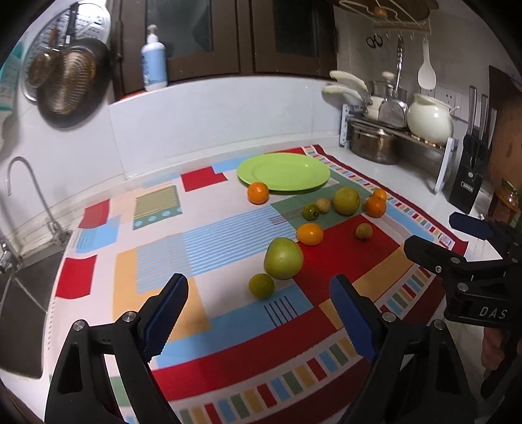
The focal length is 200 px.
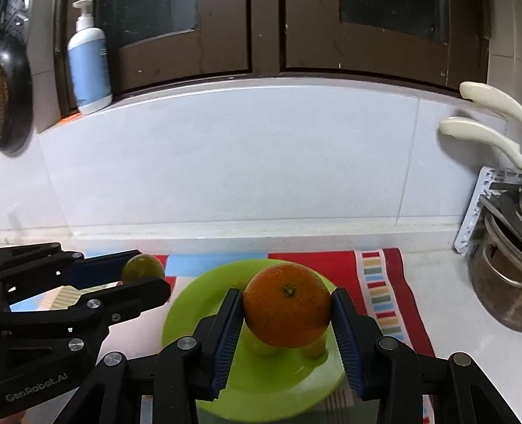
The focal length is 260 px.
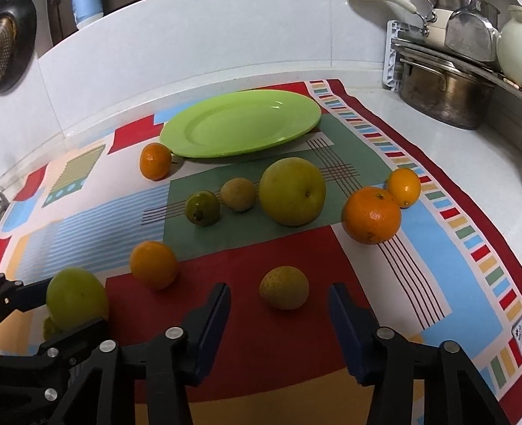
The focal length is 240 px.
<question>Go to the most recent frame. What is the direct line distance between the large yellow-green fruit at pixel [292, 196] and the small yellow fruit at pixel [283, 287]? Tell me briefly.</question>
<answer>I'd say 0.058 m.</answer>
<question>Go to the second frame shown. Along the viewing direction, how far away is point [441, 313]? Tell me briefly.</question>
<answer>That's 0.262 m.</answer>
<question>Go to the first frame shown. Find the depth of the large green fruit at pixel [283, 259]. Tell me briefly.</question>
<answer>Its depth is about 0.217 m.</answer>
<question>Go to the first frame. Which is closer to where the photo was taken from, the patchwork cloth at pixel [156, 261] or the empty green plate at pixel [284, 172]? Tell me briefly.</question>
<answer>Going with the patchwork cloth.</answer>
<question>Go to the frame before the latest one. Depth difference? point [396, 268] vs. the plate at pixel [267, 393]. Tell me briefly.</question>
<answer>Close to 0.127 m.</answer>
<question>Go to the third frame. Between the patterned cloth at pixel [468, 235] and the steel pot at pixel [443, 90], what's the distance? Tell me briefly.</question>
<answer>It's about 0.287 m.</answer>
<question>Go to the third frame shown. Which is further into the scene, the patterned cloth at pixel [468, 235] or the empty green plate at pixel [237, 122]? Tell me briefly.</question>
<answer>The more distant is the empty green plate.</answer>
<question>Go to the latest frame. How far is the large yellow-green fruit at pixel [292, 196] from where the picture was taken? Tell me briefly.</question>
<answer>0.153 m.</answer>
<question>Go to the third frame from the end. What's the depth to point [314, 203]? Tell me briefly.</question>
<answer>Around 0.342 m.</answer>
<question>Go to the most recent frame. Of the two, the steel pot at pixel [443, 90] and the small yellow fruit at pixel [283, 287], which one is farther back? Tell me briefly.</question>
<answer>The farther one is the steel pot.</answer>
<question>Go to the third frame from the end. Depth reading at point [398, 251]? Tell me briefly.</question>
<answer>0.257 m from the camera.</answer>
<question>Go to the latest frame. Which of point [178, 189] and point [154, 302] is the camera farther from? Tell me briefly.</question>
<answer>Looks like point [178, 189].</answer>
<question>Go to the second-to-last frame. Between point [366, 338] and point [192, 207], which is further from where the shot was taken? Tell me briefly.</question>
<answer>The more distant is point [192, 207].</answer>
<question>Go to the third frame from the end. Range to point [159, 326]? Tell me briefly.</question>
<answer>Point [159, 326] sits about 0.070 m away.</answer>
